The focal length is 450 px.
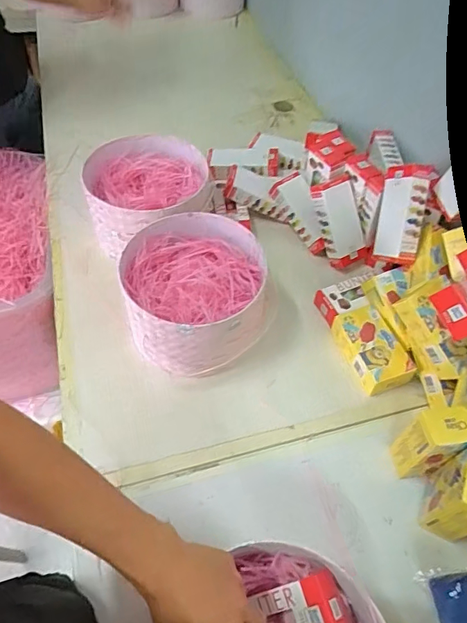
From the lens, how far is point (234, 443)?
2.180ft

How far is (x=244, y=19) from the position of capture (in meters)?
1.64

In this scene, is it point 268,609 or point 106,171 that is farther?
point 106,171

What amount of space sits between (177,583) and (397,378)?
460mm

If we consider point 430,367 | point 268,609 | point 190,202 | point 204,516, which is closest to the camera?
point 268,609

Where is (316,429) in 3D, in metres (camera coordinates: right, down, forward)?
(0.126, 0.178, 0.683)

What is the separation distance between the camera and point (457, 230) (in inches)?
27.38

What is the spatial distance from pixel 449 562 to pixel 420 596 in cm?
5.7

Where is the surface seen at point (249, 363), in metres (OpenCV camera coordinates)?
(0.026, 0.085, 0.751)

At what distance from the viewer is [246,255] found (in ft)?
2.52

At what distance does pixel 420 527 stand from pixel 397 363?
0.745ft

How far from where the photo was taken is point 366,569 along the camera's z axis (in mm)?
573

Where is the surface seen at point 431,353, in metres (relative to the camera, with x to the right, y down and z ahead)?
(0.285, 0.060, 0.655)

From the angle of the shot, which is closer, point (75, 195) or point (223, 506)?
point (223, 506)

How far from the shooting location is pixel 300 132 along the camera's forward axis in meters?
1.23

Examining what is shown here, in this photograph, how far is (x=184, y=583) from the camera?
36.8 cm

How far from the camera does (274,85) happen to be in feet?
4.37

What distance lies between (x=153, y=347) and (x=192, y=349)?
6.5 centimetres

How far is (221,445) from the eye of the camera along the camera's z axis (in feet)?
2.17

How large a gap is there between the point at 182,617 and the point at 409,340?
51.6 centimetres

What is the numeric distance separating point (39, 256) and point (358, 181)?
27.03 inches

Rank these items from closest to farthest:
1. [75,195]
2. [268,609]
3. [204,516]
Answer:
1. [268,609]
2. [204,516]
3. [75,195]
